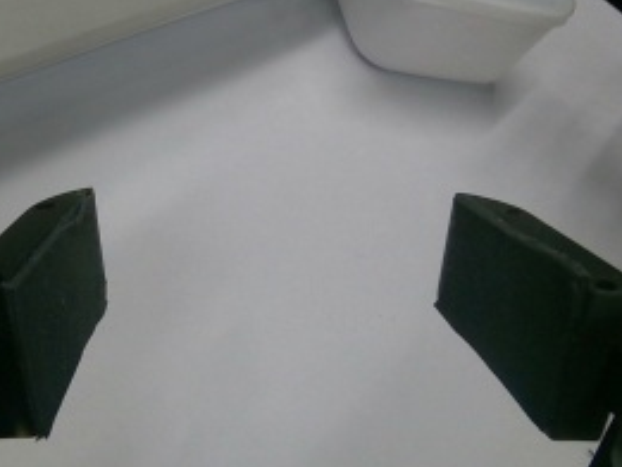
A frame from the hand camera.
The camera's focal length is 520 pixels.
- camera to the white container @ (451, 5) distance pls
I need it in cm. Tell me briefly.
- Estimated at 28.4 centimetres.
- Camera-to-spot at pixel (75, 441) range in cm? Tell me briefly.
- Its depth is about 16.1 centimetres.
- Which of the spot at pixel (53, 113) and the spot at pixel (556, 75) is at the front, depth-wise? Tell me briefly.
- The spot at pixel (53, 113) is closest.
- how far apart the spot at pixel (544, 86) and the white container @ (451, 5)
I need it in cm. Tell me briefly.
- approx 15.4 centimetres
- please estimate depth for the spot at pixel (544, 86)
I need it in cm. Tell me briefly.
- Depth: 40.4 centimetres.
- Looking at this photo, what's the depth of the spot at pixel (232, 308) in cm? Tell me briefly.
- About 21.0 centimetres from the camera.
